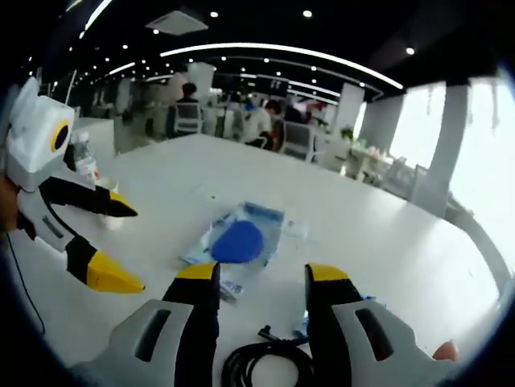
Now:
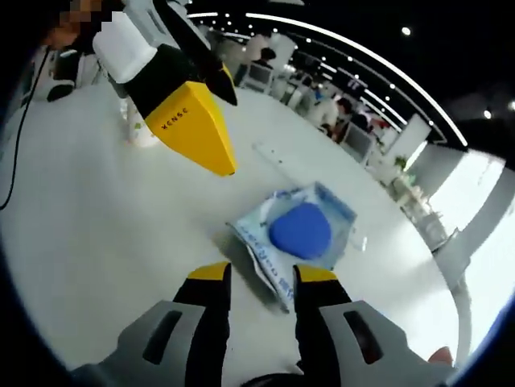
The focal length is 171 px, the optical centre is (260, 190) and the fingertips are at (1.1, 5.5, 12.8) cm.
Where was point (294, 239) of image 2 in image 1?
[231, 252]
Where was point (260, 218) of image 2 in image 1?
[202, 247]
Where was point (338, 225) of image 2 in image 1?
[268, 228]
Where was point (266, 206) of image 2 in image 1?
[205, 237]
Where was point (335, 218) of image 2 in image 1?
[265, 223]
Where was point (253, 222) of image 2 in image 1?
[198, 252]
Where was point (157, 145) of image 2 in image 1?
[120, 222]
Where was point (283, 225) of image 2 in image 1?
[221, 245]
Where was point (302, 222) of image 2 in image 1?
[237, 237]
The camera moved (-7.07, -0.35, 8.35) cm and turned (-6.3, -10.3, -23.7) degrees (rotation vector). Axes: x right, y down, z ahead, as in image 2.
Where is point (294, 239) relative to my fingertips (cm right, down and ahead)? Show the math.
Match in image 1: (231, 252)
Lens distortion: too large to triangulate
Estimated depth: about 19.1 cm
Right of the camera: about 3.9 cm
Down from the camera: about 5.7 cm
From the fingertips = (right, down, depth) - fingertips = (3.9, 5.7, 19.1) - (1.1, 5.5, 12.8) = (2.8, 0.2, 6.3) cm
Between the fingers? no
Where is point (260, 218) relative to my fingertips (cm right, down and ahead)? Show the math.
Match in image 1: (202, 247)
Lens distortion: too large to triangulate
Estimated depth: about 19.0 cm
Right of the camera = (x - centre x) * depth / focal length = (260 - 260) * 19.0 / 171 = 0.0 cm
Down from the camera = (y - centre y) * depth / focal length = (218 - 190) * 19.0 / 171 = 3.1 cm
From the fingertips = (right, down, depth) - fingertips = (0.0, 3.1, 19.0) - (1.1, 5.5, 12.8) = (-1.1, -2.4, 6.2) cm
Between the fingers? no
